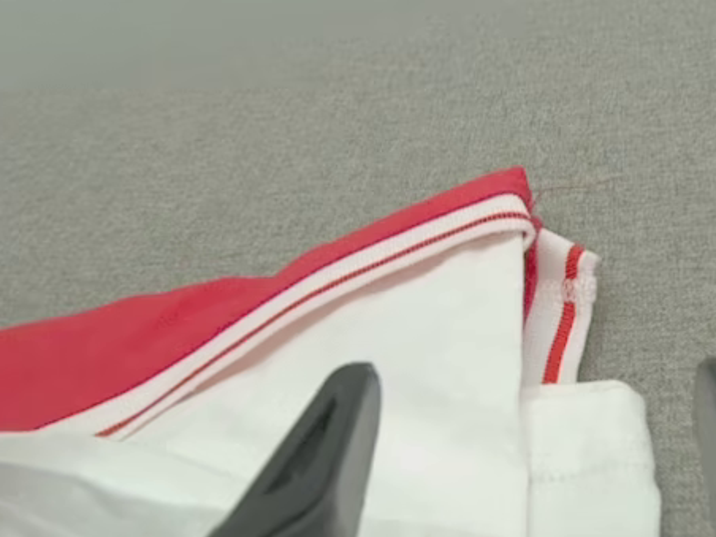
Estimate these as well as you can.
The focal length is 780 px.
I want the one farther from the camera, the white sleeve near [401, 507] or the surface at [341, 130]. The surface at [341, 130]
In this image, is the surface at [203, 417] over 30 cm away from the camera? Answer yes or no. No
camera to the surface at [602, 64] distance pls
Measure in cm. 27.4 cm
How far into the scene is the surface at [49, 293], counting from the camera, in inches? 10.8 in
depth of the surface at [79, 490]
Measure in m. 0.151 m
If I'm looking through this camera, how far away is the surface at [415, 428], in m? 0.157 m
